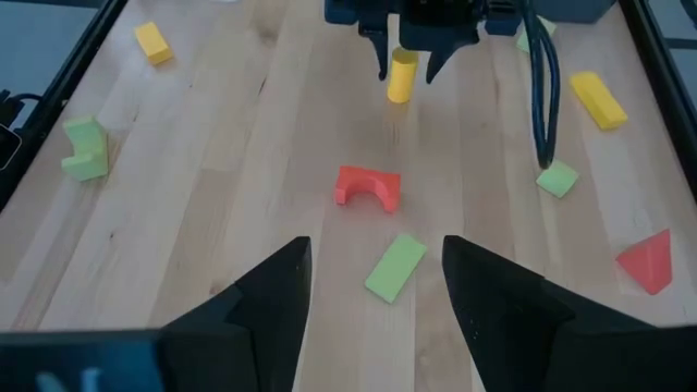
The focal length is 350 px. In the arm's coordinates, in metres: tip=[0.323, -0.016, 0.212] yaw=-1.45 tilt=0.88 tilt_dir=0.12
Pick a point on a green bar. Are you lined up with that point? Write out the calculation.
Green bar: at (394, 267)
Where the gripper would land if lowered straight down: (359, 345)
Offset right in the picture ≈ 0.033 m
Offset up in the picture ≈ 0.065 m
Picture right, in the arm's axes = (cos(yaw), sin(yaw)) = (cos(-1.45), sin(-1.45)) = (0.121, -0.993)
Picture up, in the arm's axes = (-sin(yaw), cos(yaw)) = (0.993, 0.121)
Move = offset right * picture right + offset up * picture up = 0.033 * (0.121, -0.993) + 0.065 * (0.993, 0.121) = (0.069, -0.025) m
Target = tip + move = (0.323, -0.016) + (0.069, -0.025) = (0.392, -0.041) m
Distance to move = sqrt(0.069^2 + (-0.025)^2) = 0.073 m
Lined up (within 0.02 m)? 0.073 >= 0.02, so no
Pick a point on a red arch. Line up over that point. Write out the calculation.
Red arch: at (366, 186)
Where the gripper would land if lowered straight down: (359, 345)
Offset right in the picture ≈ 0.009 m
Offset up in the picture ≈ 0.148 m
Picture right, in the arm's axes = (cos(yaw), sin(yaw)) = (cos(-1.45), sin(-1.45)) = (0.121, -0.993)
Picture up, in the arm's axes = (-sin(yaw), cos(yaw)) = (0.993, 0.121)
Move = offset right * picture right + offset up * picture up = 0.009 * (0.121, -0.993) + 0.148 * (0.993, 0.121) = (0.148, 0.009) m
Target = tip + move = (0.323, -0.016) + (0.148, 0.009) = (0.471, -0.007) m
Distance to move = sqrt(0.148^2 + 0.009^2) = 0.148 m
Lined up before moving (within 0.02 m)? 0.148 >= 0.02, so no
